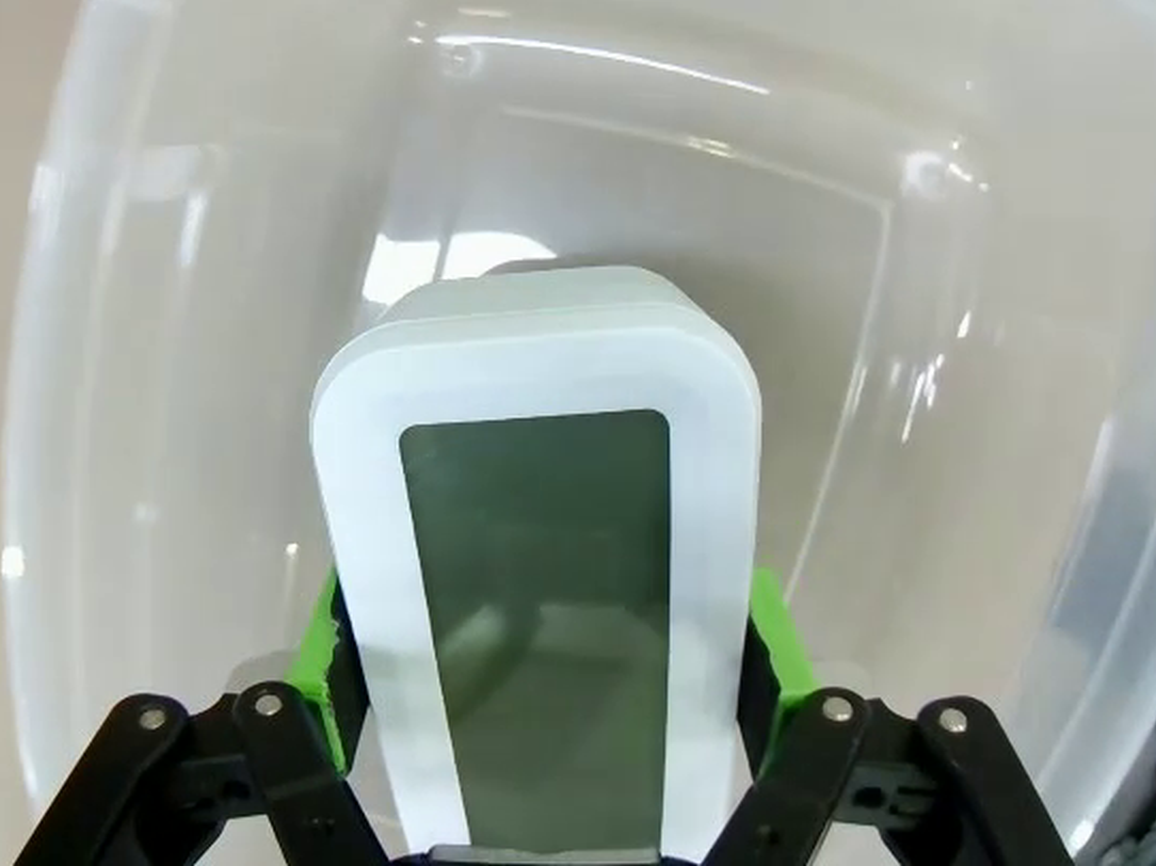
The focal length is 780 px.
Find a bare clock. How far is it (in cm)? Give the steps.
Location: (540, 559)
Edge pixels: (336, 550), (750, 566)
Apparent size = sqrt((750 - 336)**2 + (566 - 550)**2) = 414 px
Real size ~ 6.1 cm
Depth = focal length * real size / apparent size = 780 * 6.1 / 414 = 11.5 cm
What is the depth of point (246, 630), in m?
0.196
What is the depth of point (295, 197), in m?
0.174
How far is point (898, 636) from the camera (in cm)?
15.9
